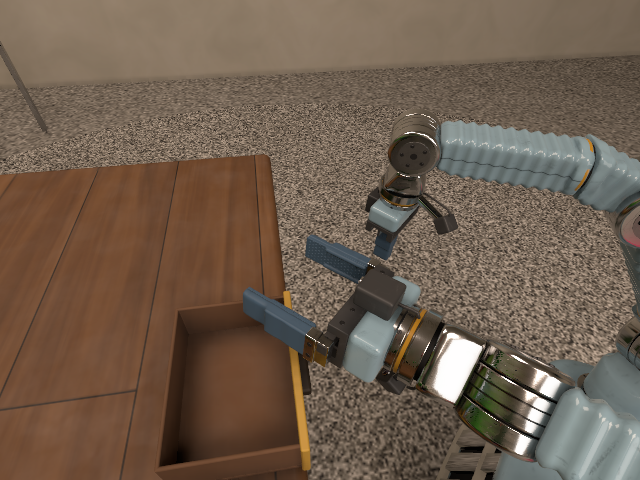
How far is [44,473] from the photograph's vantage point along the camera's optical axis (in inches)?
13.94

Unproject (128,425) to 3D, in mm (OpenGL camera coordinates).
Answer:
(-192, -186, -384)

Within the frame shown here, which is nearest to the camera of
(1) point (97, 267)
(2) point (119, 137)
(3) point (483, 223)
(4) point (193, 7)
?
(1) point (97, 267)

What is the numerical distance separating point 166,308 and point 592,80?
12.539 feet

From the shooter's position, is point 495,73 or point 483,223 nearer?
point 483,223

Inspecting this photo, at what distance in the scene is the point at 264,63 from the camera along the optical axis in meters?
3.075

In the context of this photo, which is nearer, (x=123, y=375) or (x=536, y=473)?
(x=123, y=375)

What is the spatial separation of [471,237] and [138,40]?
2.709 meters

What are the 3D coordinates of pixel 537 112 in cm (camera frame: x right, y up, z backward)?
(153.6, 90.1, -271.3)

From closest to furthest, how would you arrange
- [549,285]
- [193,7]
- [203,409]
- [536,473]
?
[203,409] < [536,473] < [549,285] < [193,7]

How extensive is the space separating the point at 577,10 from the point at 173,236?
3.971 meters

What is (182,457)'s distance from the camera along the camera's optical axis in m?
0.359

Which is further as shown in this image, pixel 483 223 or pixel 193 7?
pixel 193 7

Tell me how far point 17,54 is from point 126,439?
11.377 ft

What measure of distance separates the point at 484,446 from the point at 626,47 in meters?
4.127

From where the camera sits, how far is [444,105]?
2779 mm

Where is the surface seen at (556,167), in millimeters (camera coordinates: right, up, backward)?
(297, 91, -482)

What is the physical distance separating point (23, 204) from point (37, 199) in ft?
0.068

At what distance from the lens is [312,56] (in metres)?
3.095

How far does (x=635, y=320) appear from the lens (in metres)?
0.691

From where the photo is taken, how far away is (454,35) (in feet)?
10.347

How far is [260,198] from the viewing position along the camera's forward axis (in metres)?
0.641

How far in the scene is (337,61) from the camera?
3153 mm
